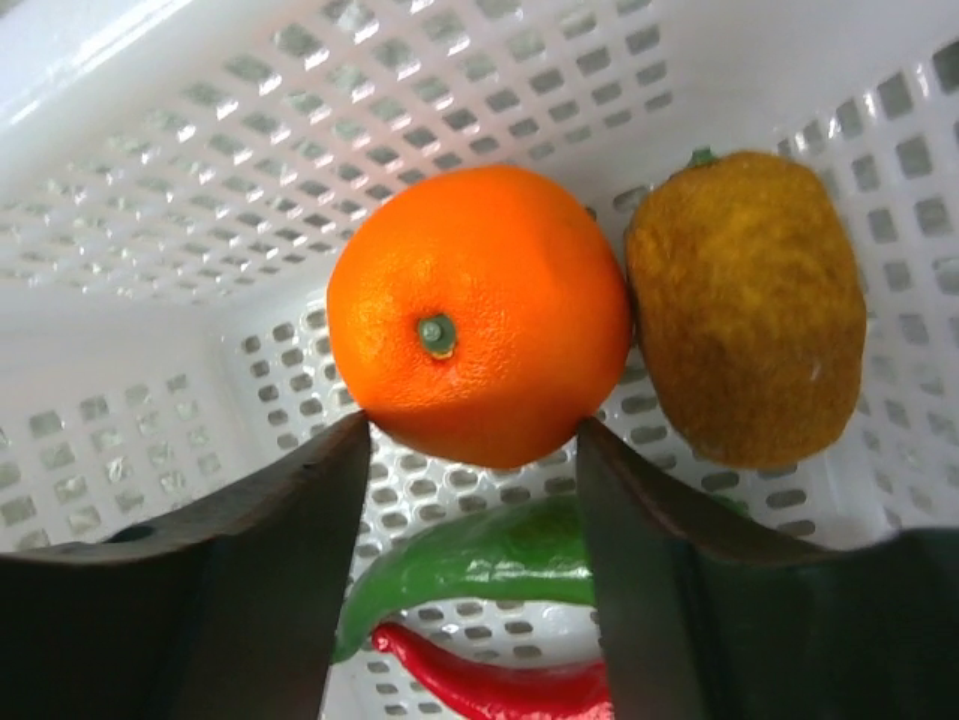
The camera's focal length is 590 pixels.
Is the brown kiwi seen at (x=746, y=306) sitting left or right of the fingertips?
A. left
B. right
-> B
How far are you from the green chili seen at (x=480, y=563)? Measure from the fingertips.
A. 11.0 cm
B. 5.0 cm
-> B
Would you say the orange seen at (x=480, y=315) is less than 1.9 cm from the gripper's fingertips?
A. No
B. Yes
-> A
